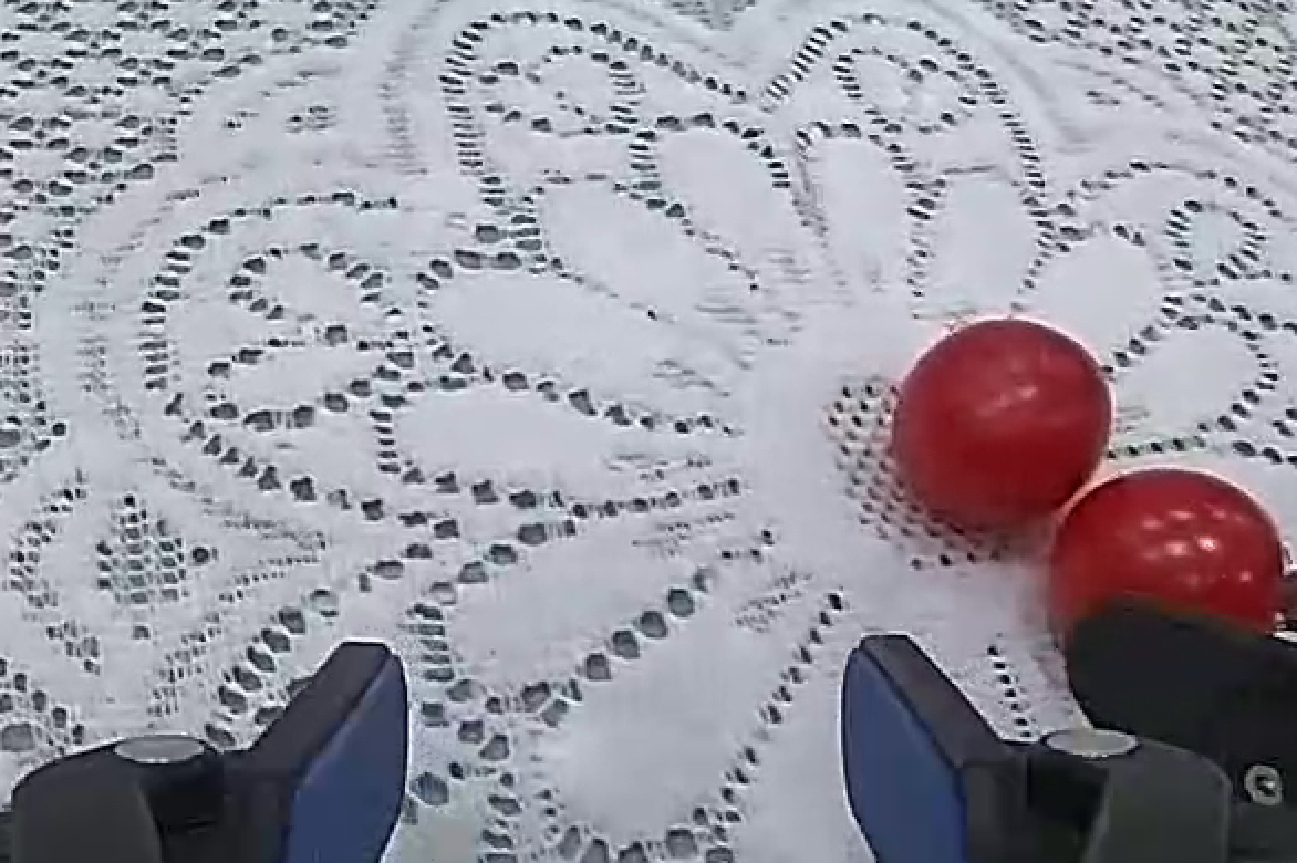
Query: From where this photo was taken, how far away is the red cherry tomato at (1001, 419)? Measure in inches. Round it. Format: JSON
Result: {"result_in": 9}
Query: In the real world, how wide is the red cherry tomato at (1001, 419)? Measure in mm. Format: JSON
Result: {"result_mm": 32}
